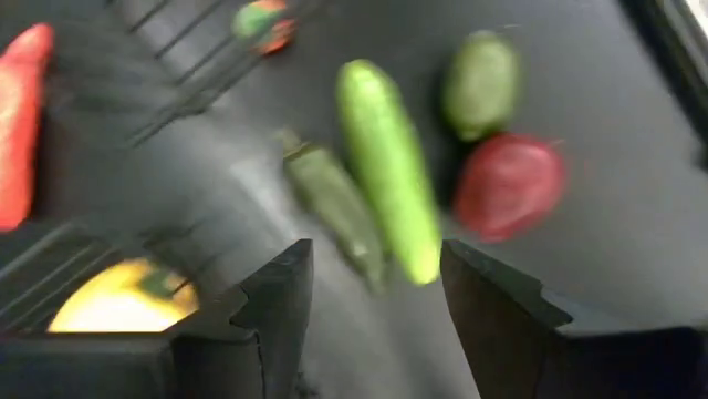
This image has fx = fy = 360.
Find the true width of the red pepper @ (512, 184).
About 8 cm, judging by the image.
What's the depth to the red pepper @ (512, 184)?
Maybe 24 cm.
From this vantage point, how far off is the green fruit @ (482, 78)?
Roughly 25 cm from the viewpoint.
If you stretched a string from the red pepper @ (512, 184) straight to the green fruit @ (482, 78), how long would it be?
Around 8 cm, point to point.
